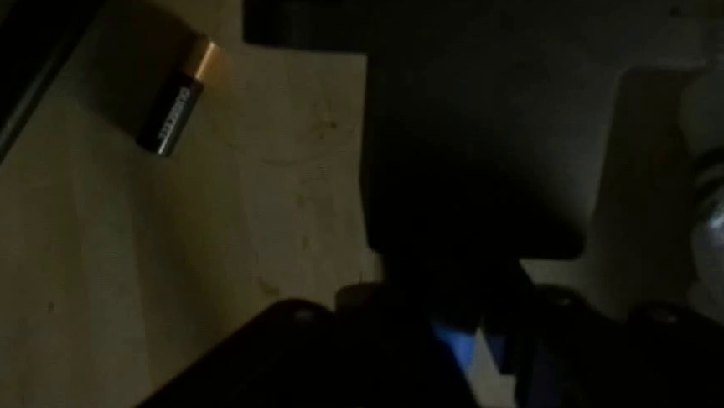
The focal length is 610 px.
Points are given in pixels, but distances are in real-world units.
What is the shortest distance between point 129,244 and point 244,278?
4.8cm

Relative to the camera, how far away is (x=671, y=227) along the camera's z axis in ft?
0.716

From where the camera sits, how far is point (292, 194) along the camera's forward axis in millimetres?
229

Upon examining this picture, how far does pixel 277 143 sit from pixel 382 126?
0.397ft

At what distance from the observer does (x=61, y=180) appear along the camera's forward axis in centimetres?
23.6

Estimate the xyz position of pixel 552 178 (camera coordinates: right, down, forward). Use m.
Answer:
(0.037, -0.005, 0.121)

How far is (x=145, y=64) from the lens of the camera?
23.8 cm

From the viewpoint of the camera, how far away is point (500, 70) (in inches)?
4.45

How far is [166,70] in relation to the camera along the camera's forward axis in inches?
9.33

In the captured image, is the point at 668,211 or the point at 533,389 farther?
the point at 668,211

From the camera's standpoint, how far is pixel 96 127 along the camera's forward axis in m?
0.237

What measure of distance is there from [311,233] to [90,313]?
3.60 inches

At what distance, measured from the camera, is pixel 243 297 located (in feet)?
0.742

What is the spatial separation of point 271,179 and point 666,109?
14.2cm

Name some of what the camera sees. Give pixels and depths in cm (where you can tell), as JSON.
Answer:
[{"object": "battery", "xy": [178, 96], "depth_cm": 22.0}, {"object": "spoon", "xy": [456, 343]}]

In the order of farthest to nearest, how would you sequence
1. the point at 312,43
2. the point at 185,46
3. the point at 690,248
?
the point at 185,46 > the point at 690,248 > the point at 312,43

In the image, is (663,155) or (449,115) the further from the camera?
(663,155)

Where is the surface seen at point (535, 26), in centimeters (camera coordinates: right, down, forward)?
(3.0, -3.1, 11.0)
